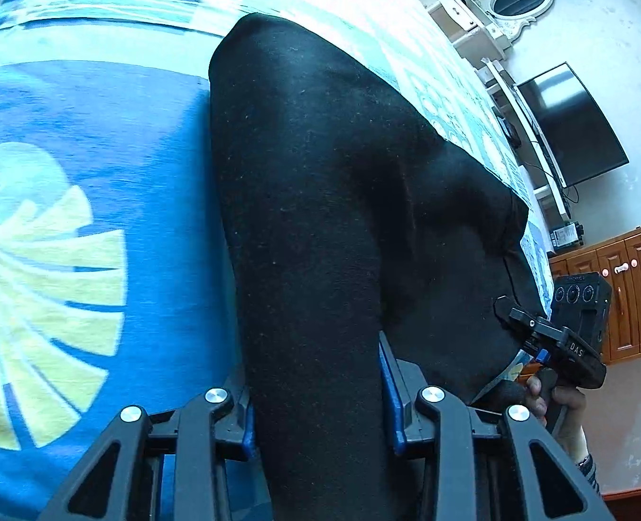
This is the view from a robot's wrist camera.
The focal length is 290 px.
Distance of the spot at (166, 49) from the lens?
0.135 m
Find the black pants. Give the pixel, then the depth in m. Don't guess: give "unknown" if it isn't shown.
(326, 227), 0.087 m
